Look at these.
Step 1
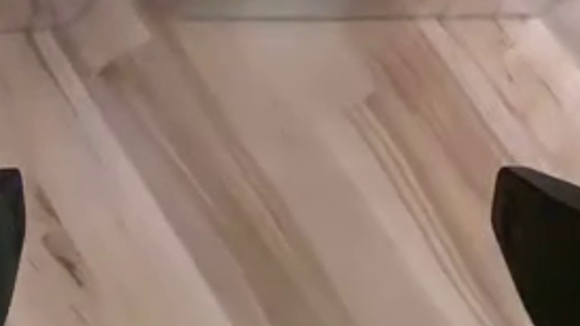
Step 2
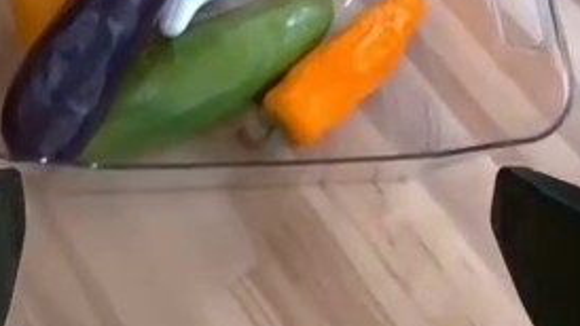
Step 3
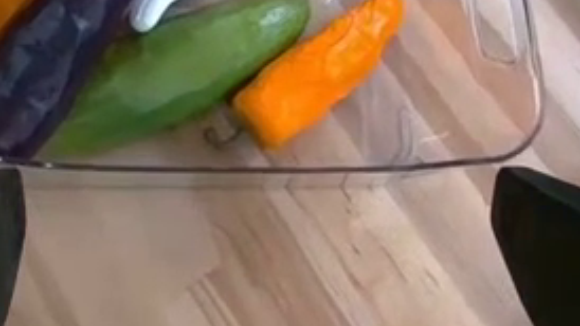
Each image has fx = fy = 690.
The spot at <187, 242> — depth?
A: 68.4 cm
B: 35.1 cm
B
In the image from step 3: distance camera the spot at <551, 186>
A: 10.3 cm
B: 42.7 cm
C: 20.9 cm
A
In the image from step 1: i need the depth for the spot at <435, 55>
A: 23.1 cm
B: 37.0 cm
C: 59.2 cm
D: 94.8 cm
B
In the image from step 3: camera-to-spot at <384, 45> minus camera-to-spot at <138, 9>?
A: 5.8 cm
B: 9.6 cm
A
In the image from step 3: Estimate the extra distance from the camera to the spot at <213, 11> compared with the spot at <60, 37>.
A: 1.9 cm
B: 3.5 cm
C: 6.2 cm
C
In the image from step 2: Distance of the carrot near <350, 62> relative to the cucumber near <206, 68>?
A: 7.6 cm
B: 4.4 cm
A
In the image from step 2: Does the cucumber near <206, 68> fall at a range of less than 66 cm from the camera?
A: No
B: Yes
B
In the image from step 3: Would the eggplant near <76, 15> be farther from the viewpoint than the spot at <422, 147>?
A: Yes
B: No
B
